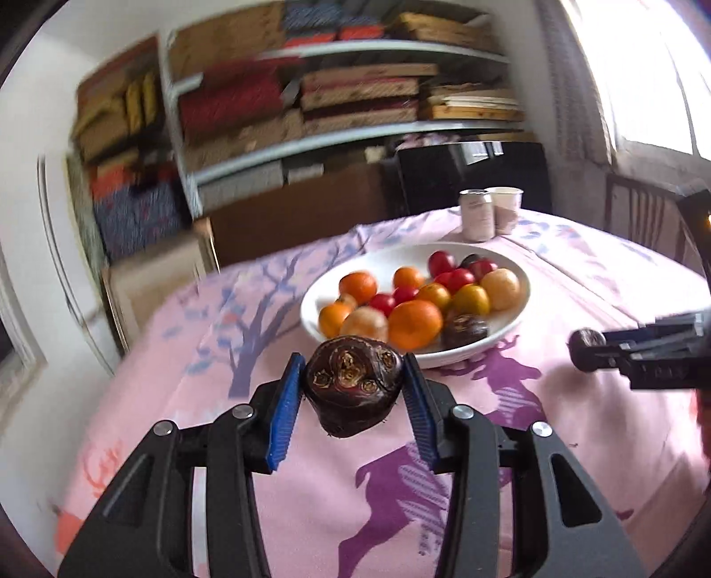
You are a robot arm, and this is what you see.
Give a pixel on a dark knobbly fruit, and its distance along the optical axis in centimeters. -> (353, 384), 10 cm
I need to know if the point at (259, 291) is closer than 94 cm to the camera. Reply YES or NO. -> YES
